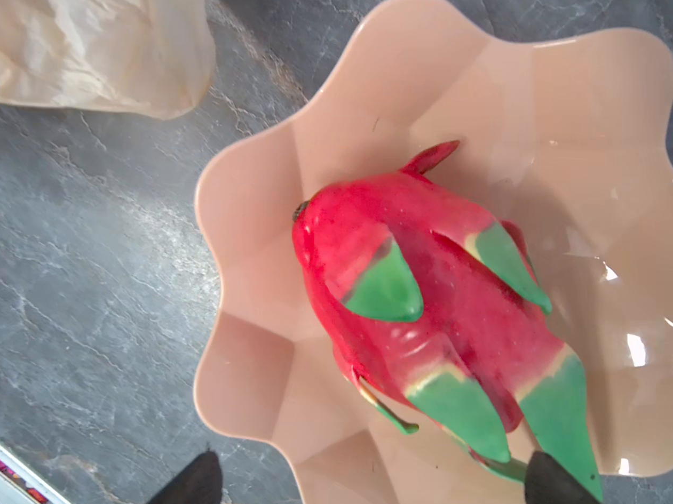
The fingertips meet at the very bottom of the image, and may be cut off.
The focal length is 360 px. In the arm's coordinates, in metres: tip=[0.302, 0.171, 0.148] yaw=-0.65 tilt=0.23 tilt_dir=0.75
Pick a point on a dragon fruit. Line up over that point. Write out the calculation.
Dragon fruit: at (407, 293)
Going straight down, the gripper lands at: (361, 373)
Gap right in the picture ≈ 0.014 m
Gap up in the picture ≈ 0.038 m
Picture right, in the arm's axes = (cos(yaw), sin(yaw)) = (cos(-0.65), sin(-0.65)) = (0.796, -0.605)
Picture up, in the arm's axes = (-sin(yaw), cos(yaw)) = (0.605, 0.796)
Move = gap right × picture right + gap up × picture up = 0.014 × (0.796, -0.605) + 0.038 × (0.605, 0.796) = (0.034, 0.022) m
Target = tip + move = (0.302, 0.171) + (0.034, 0.022) = (0.336, 0.193) m
Length of the move = √(0.034² + 0.022²) = 0.040 m
Already lined up (within 0.02 m)? 0.040 ≥ 0.02, so no
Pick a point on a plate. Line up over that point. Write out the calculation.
Plate: at (574, 127)
Going straight down, the gripper lands at: (361, 373)
Gap right in the picture ≈ 0.100 m
Gap up in the picture ≈ 0.091 m
Picture right, in the arm's axes = (cos(yaw), sin(yaw)) = (cos(-0.65), sin(-0.65)) = (0.796, -0.605)
Picture up, in the arm's axes = (-sin(yaw), cos(yaw)) = (0.605, 0.796)
Move = gap right × picture right + gap up × picture up = 0.100 × (0.796, -0.605) + 0.091 × (0.605, 0.796) = (0.135, 0.012) m
Target = tip + move = (0.302, 0.171) + (0.135, 0.012) = (0.437, 0.183) m
Length of the move = √(0.135² + 0.012²) = 0.136 m
Already lined up (within 0.02 m)? 0.136 ≥ 0.02, so no
